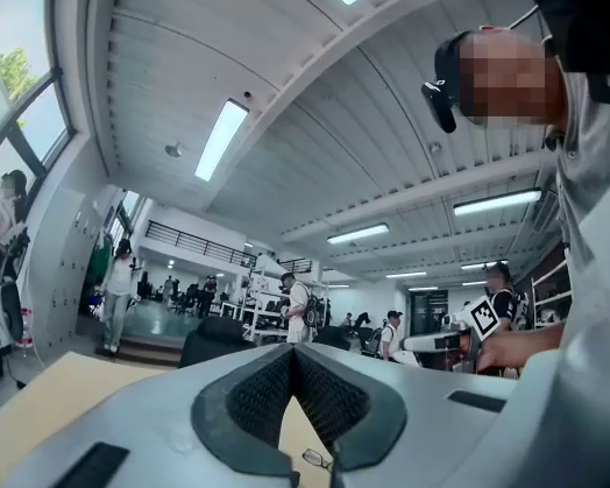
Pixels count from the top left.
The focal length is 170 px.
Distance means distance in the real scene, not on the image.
<question>What distance separates point x=215, y=337 from point x=262, y=225?</question>
<answer>310 cm.</answer>
<question>Need depth of point x=262, y=225 from the camera.</question>
<answer>389 cm.</answer>
<question>Is point x=328, y=100 nearer to the point the photo was taken from than point x=444, y=278? Yes or no?</question>
<answer>Yes.</answer>
<question>I wonder if point x=404, y=193 is further away from the camera than point x=291, y=216. Yes or no?</question>
<answer>No.</answer>
